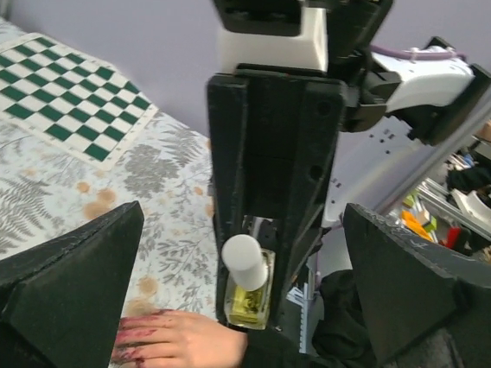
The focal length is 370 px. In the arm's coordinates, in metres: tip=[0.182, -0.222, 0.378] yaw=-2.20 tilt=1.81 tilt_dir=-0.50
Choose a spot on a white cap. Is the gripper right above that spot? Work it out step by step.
White cap: at (241, 253)
Going straight down, the gripper lands at: (222, 235)
Gap right in the picture: about 0.007 m
Gap up in the picture: about -0.008 m
Picture right, in the arm's axes = (cos(yaw), sin(yaw)) = (cos(-2.20), sin(-2.20)) = (-0.589, -0.808)
Picture up, in the arm's axes = (-sin(yaw), cos(yaw)) = (0.808, -0.589)
Move = gap right * picture right + gap up * picture up = 0.007 * (-0.589, -0.808) + (-0.008) * (0.808, -0.589) = (-0.011, -0.001) m
Goal = tip + move = (0.182, -0.222) + (-0.011, -0.001) = (0.171, -0.223) m
Length of the move = sqrt((-0.011)^2 + (-0.001)^2) = 0.011 m
Lined up (within 0.02 m)? 0.011 < 0.02, so yes
